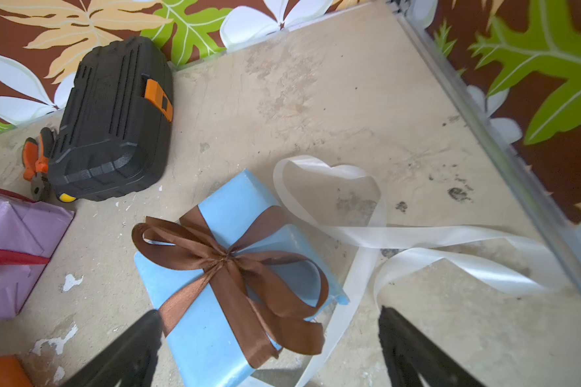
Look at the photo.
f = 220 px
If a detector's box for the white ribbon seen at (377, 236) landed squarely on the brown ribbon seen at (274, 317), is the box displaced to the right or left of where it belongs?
left

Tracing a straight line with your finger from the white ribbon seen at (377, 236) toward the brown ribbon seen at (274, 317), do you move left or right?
left

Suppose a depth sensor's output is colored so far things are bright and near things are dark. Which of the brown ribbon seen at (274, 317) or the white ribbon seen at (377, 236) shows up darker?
the brown ribbon

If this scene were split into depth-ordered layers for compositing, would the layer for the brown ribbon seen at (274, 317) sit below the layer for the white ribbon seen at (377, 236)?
no

